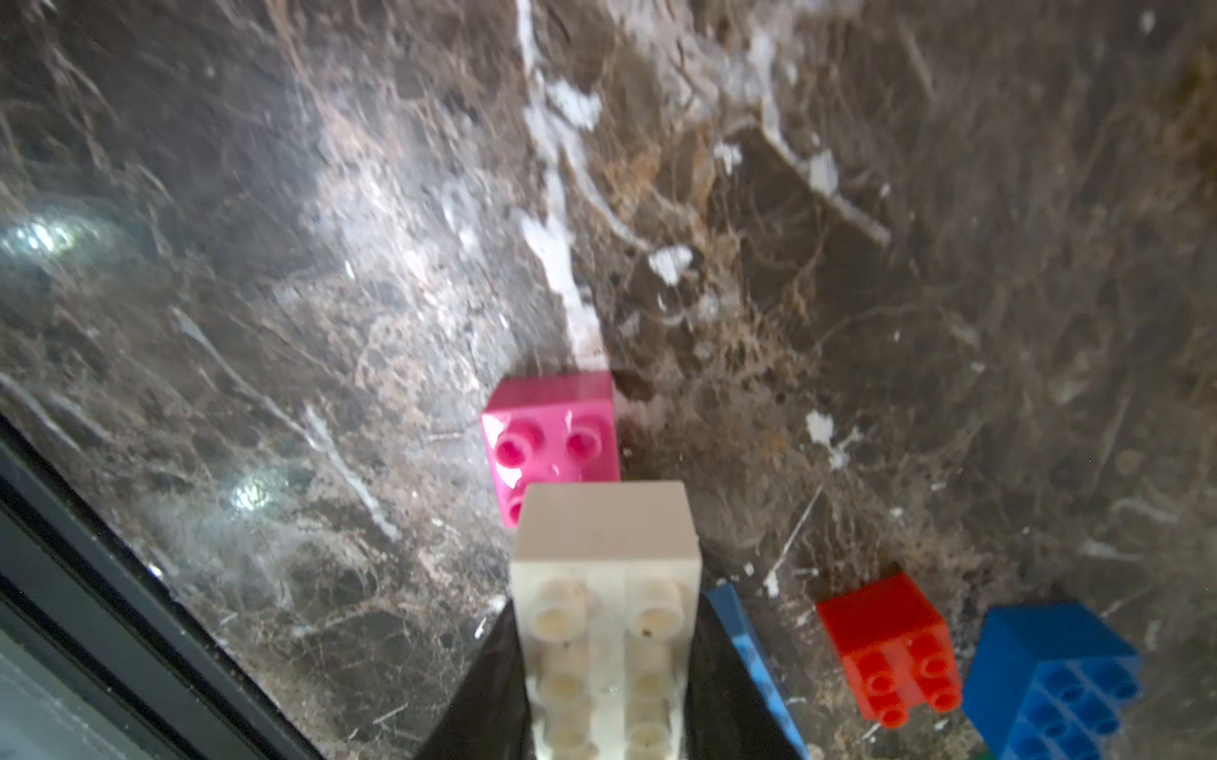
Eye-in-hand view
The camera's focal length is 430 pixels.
If the arm must stay on the far side of the pink brick at (x=547, y=418) from the small orange studded plastic brick at (x=885, y=626), which side of the pink brick at (x=547, y=418) should it be on, left or right?
left
To move the view from the small orange studded plastic brick at (x=885, y=626) over to the pink brick at (x=547, y=418), should the frame pan right or left?
left
